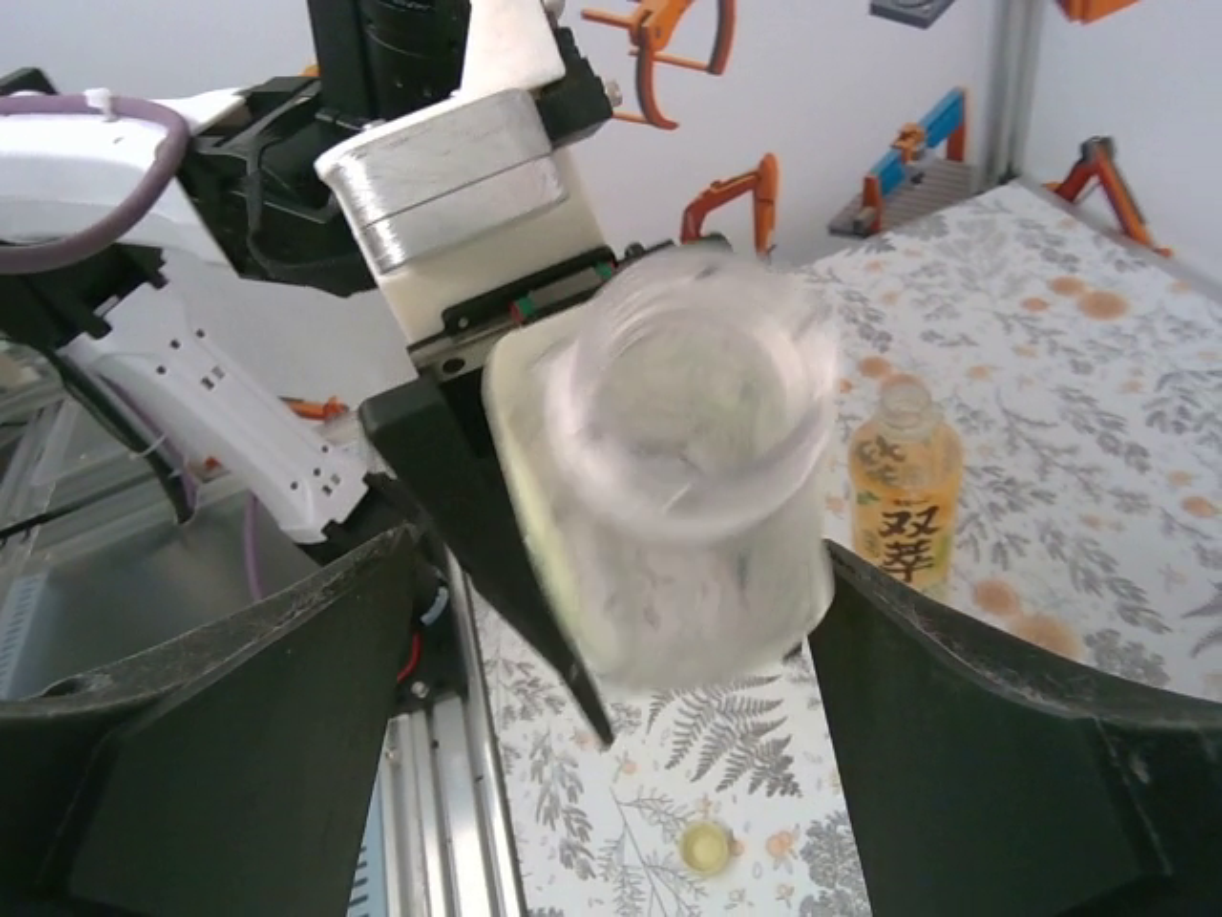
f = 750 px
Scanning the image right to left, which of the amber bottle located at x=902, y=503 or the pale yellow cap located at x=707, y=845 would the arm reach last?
The pale yellow cap.
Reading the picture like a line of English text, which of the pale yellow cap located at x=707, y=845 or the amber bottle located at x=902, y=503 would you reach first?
The pale yellow cap.
